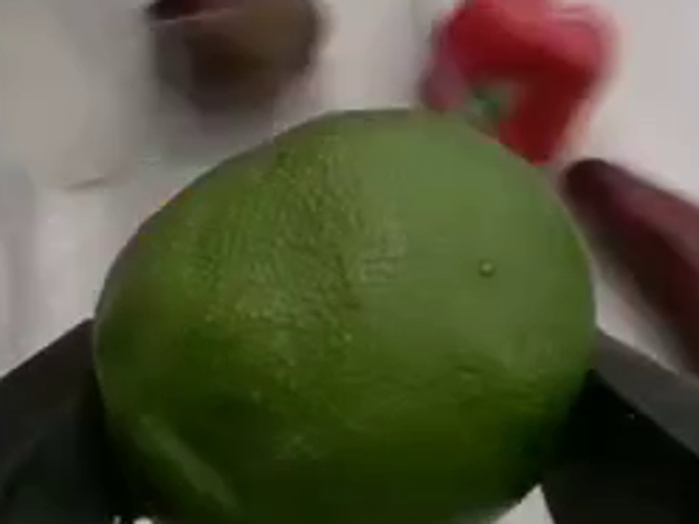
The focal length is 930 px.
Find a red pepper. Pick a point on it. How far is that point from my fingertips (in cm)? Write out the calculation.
Where the fingertips would meet: at (324, 362), depth ≈ 10.9 cm
Red pepper: at (520, 63), depth ≈ 35.6 cm
Forward = object depth − fingertip depth = 35.6 − 10.9 = 24.7 cm
Right of the fingertips ≈ 9.9 cm
Down from the fingertips ≈ -7.3 cm
Total distance = √(forward² + right² + down²) = √(24.7² + 9.9² + (-7.3)²) = 27.6 cm
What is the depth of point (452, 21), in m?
0.36
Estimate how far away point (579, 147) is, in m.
0.40
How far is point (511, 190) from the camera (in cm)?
9.0
